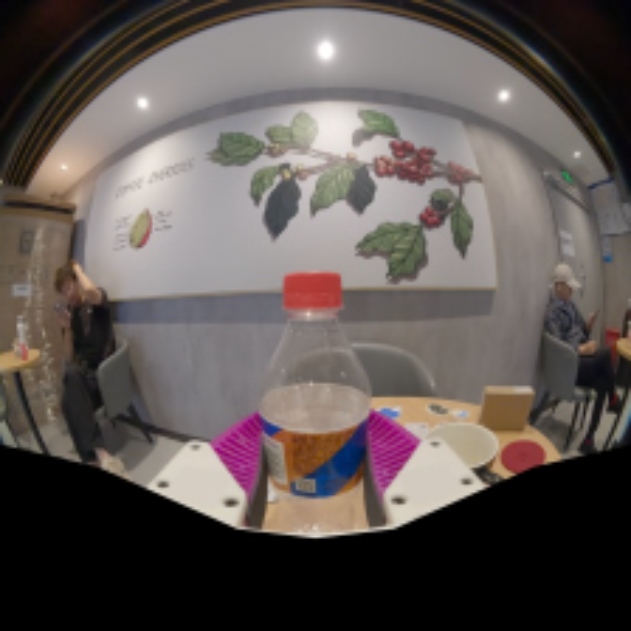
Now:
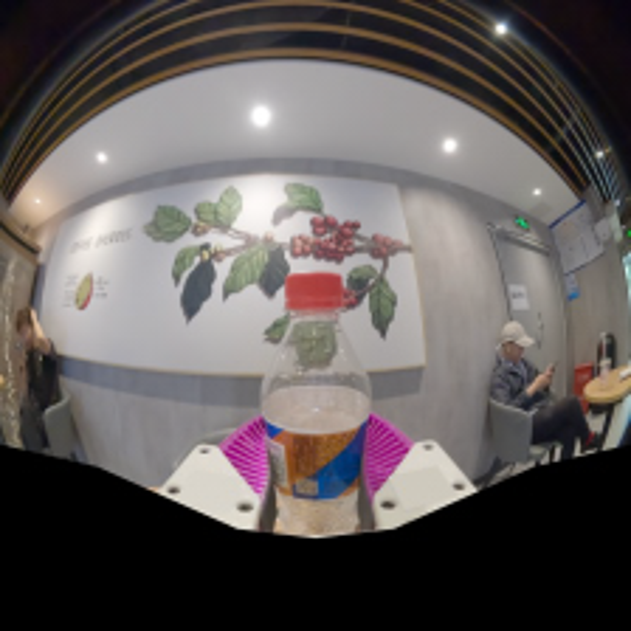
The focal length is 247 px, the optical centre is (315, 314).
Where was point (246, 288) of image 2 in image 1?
[334, 204]
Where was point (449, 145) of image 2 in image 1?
[501, 95]
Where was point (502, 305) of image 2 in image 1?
[554, 247]
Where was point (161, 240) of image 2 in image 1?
[232, 164]
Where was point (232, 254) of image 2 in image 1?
[316, 173]
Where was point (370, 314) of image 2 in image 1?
[452, 234]
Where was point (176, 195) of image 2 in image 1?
[241, 123]
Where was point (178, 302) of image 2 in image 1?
[261, 221]
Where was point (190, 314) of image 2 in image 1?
[276, 231]
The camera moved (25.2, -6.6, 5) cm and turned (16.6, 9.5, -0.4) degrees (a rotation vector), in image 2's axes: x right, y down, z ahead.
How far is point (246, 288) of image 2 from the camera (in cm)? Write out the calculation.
In image 1: (334, 204)
Lens distortion: too large to triangulate
Estimated depth ≈ 123.8 cm
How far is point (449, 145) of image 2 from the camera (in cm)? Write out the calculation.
In image 1: (501, 95)
Lens distortion: too large to triangulate
Estimated depth ≈ 130.2 cm
